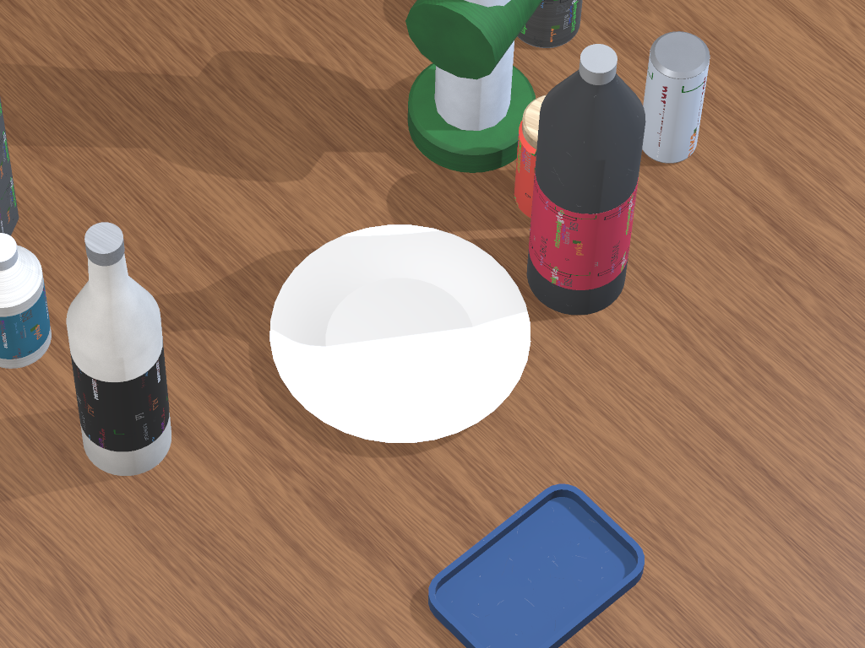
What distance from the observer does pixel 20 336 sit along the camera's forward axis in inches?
106.17

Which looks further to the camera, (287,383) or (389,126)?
(389,126)

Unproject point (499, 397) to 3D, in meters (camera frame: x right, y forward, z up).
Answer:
(0.058, 2.710, -0.064)

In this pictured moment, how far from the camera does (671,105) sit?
9.168 ft

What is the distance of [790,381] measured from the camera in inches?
108.07

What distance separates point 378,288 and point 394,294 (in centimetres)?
1.5

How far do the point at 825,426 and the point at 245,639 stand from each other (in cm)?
53.8

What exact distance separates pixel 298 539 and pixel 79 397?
0.220 m

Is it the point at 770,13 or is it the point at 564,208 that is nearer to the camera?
the point at 564,208

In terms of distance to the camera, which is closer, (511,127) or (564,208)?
(564,208)

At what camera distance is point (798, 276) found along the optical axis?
2.806 metres

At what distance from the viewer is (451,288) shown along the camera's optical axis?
2784mm

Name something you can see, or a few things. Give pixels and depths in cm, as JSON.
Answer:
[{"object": "plate", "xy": [399, 333], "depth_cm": 275.9}, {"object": "bottle", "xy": [118, 362], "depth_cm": 252.9}]

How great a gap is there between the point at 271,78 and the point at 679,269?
425mm

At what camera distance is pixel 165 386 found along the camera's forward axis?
8.603ft

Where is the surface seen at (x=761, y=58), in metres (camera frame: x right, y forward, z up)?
(0.307, 2.940, 0.248)

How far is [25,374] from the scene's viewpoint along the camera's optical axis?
273.3 centimetres

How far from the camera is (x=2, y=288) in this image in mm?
2649
